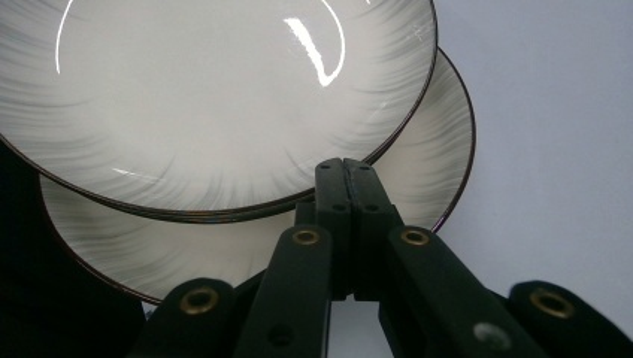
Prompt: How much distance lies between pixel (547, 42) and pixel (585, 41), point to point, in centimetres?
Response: about 2.5 cm

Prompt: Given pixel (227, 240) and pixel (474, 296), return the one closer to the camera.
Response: pixel (474, 296)

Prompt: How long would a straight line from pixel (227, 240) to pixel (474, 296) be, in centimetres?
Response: about 9.4 cm

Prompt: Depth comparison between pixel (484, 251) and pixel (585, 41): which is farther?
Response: pixel (585, 41)

